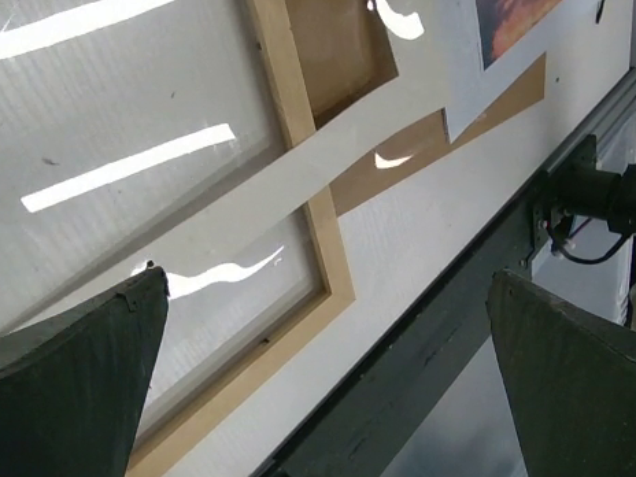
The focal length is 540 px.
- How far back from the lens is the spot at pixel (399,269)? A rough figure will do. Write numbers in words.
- nineteen inches
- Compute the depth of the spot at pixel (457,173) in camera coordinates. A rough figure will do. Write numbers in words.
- twenty inches
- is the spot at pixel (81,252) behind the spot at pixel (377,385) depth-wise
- no
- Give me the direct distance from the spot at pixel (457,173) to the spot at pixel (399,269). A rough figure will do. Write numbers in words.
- four inches
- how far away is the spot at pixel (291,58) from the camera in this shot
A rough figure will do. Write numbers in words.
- thirteen inches
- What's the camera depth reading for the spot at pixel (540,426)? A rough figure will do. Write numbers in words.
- five inches
